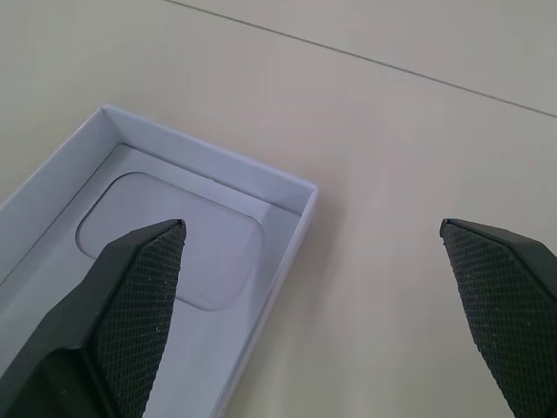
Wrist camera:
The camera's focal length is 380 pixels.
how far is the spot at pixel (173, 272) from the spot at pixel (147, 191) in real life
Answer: About 4.0in apart.
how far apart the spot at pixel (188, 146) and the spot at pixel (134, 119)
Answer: 1.1in
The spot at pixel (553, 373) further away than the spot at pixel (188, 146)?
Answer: Nope.
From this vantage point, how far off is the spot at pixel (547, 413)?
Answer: Maybe 2.4in.
